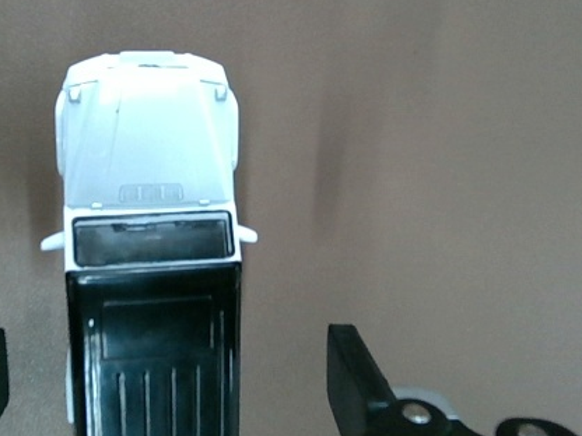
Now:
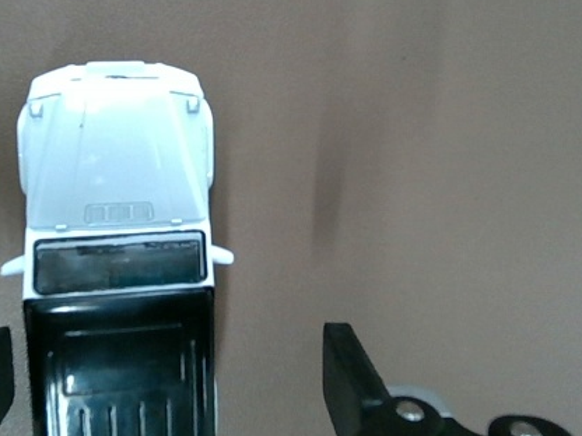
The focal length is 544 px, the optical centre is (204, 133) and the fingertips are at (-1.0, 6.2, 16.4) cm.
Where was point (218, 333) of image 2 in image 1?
[241, 307]
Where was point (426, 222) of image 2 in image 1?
[425, 208]
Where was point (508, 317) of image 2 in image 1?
[507, 300]
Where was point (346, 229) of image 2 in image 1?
[352, 213]
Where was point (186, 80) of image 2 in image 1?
[214, 69]
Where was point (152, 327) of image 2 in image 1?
[184, 298]
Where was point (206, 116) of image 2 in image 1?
[232, 104]
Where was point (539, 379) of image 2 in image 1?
[536, 360]
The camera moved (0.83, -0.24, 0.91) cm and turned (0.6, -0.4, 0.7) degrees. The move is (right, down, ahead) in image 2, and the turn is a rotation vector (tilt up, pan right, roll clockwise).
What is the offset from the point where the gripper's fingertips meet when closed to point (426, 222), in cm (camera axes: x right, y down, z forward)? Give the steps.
In image 1: (425, 208)
Lens distortion: small
Without the rotation = (425, 208) rotated by (-0.6, 0.4, -0.7) degrees = (431, 211)
Disparity in y = 211 - 222 = -11 px
Pixels from centre = 211 - 133 = 78 px
Depth = (focal length * move down - pixels from centre * move ahead) / disparity = (544 * (-0.24) - 78 * 0.91) / (-11) = (-130.56 - 70.98) / (-11) = -201.54 / (-11) = 18.3 cm
Right of the camera = (x - centre x) * depth / focal length = (426 - 204) * 18.3 / 544 = 7.5 cm
Down from the camera = (y - centre y) * depth / focal length = (222 - 133) * 18.3 / 544 = 3.0 cm
From the fingertips = (right, down, depth) - fingertips = (7.5, 3.0, 18.3) - (-1.0, 6.2, 16.4) = (8.5, -3.2, 1.9) cm
Between the fingers? no
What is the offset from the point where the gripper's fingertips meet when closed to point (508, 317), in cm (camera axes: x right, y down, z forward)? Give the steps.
In image 1: (507, 300)
Lens distortion: small
Without the rotation = (507, 300) rotated by (-0.6, 0.4, -0.7) degrees = (515, 303)
Disparity in y = 303 - 317 = -14 px
Pixels from centre = 303 - 133 = 170 px
Depth = (focal length * move down - pixels from centre * move ahead) / disparity = (544 * (-0.24) - 170 * 0.91) / (-14) = (-130.56 - 154.7) / (-14) = -285.26 / (-14) = 20.4 cm
Right of the camera = (x - centre x) * depth / focal length = (508 - 204) * 20.4 / 544 = 11.4 cm
Down from the camera = (y - centre y) * depth / focal length = (317 - 133) * 20.4 / 544 = 6.9 cm
From the fingertips = (right, down, depth) - fingertips = (11.4, 6.9, 20.4) - (-1.0, 6.2, 16.4) = (12.4, 0.7, 4.0) cm
Between the fingers? no
